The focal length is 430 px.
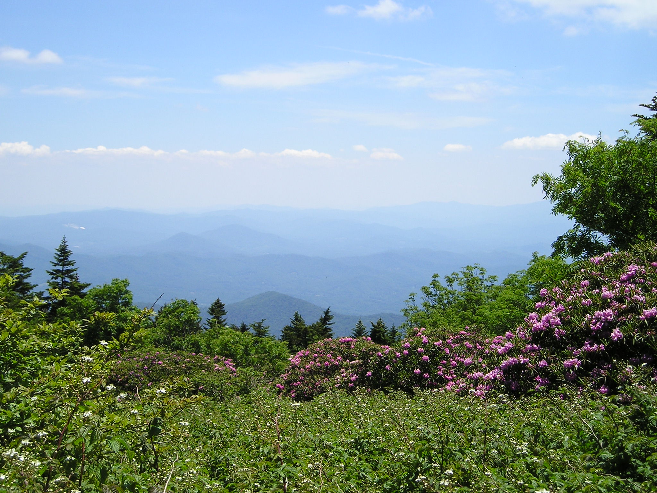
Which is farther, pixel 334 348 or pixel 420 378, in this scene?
pixel 334 348

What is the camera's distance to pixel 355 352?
37.9 ft

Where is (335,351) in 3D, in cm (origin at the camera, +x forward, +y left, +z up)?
(1233, -20, -305)

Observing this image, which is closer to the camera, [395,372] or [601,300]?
[601,300]

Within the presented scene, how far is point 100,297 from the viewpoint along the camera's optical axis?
30312mm

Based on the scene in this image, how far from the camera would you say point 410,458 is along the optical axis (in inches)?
145

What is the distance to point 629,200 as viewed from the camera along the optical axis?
11.7 m

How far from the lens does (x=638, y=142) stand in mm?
12922

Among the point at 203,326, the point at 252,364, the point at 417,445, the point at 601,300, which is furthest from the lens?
the point at 203,326

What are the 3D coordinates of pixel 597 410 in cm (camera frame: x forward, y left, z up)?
(439, -278, -170)

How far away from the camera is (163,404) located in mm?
3443

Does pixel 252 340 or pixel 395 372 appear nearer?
pixel 395 372

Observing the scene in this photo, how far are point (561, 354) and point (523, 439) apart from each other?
3.23 m

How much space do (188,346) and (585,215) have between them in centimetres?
1955

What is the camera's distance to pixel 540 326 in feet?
23.2

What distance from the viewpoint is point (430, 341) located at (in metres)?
10.3

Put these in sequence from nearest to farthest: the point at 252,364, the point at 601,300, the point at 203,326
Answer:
the point at 601,300 → the point at 252,364 → the point at 203,326

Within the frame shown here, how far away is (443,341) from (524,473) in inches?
283

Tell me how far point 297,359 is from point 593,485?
1072cm

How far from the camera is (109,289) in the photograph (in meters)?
30.4

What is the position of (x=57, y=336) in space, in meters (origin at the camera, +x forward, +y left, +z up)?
(5.59, 3.56, -1.19)

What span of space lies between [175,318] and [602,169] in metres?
22.2

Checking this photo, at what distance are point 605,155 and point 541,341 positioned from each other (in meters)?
8.10
